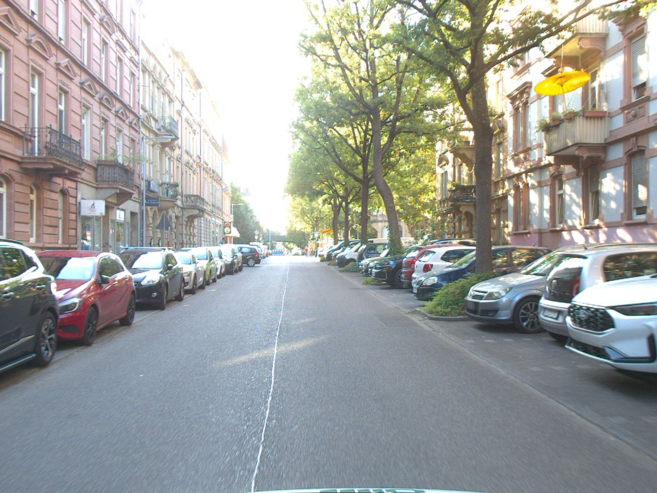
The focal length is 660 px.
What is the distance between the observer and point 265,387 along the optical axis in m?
7.34

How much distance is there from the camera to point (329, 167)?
141 feet

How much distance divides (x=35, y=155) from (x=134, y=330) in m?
13.2

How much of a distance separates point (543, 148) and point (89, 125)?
20.1 m

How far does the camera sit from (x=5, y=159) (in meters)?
20.4

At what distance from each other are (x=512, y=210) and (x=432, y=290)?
18.5m

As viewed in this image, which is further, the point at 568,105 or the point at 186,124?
the point at 186,124

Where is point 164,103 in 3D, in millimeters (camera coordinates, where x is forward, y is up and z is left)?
(45671, 9332, 11253)

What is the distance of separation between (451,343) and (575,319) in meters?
3.20

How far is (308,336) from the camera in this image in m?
11.6

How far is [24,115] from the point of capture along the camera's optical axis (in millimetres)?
21840

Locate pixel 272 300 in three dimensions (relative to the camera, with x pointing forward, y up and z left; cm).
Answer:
(1918, -149, 160)

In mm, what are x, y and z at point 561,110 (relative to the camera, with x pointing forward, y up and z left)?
(28092, 5504, -9928)

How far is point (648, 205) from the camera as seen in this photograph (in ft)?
68.4

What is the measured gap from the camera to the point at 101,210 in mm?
27243

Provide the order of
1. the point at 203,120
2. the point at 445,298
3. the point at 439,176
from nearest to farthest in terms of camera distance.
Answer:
the point at 445,298, the point at 439,176, the point at 203,120

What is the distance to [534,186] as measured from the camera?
30.3m

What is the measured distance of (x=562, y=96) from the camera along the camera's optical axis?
27.5m

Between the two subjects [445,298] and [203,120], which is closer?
[445,298]

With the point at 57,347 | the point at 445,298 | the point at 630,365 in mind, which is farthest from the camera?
the point at 445,298

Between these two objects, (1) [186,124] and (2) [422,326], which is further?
(1) [186,124]

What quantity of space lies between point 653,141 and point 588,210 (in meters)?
5.20

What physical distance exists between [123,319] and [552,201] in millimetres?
21017
